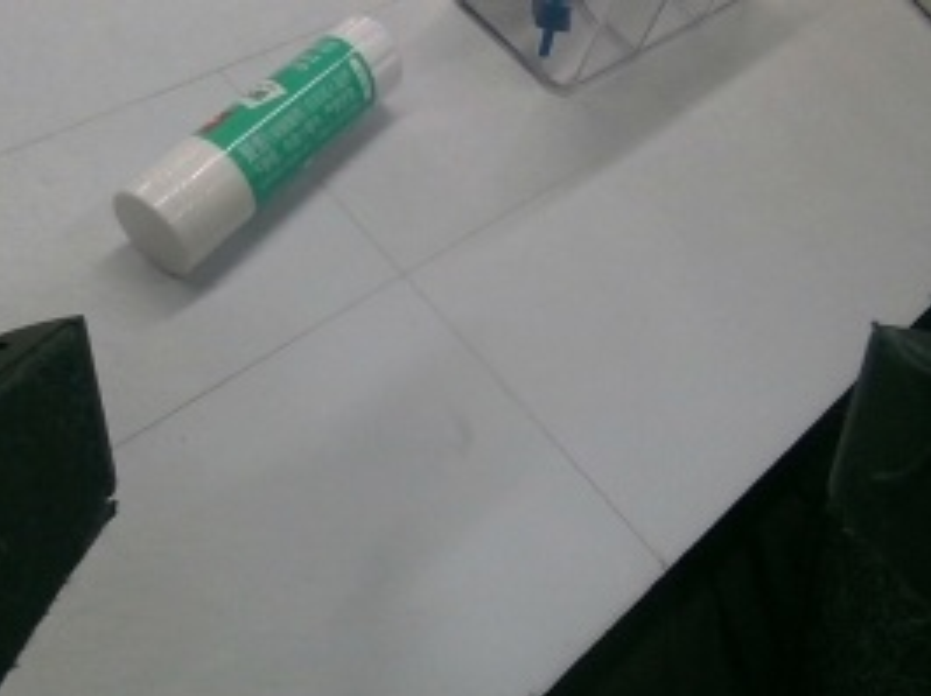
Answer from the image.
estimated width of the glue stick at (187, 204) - 2 cm
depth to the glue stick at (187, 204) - 19 cm
